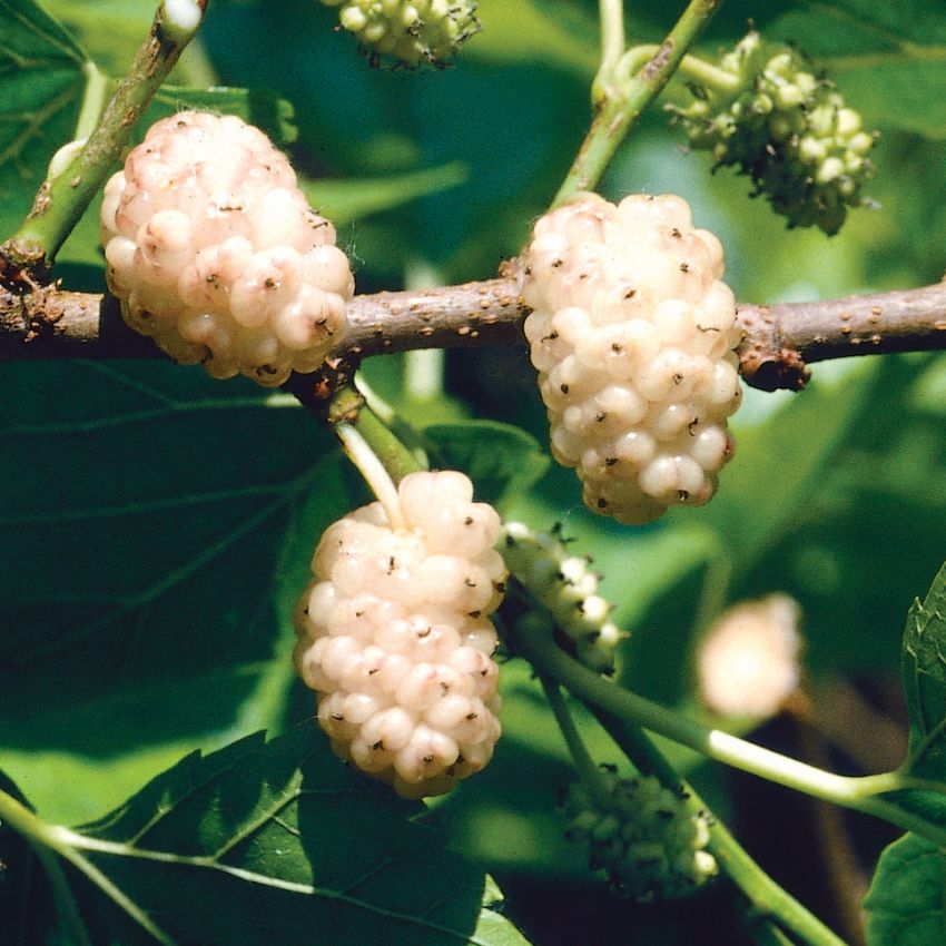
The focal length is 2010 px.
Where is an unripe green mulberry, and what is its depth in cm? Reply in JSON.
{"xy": [785, 134], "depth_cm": 15.3}
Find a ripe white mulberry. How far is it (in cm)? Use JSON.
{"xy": [632, 352], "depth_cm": 12.7}
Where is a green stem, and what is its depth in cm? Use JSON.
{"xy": [575, 744], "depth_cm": 14.5}
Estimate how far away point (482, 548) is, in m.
0.131
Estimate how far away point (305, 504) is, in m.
0.162
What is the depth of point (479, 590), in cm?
12.9
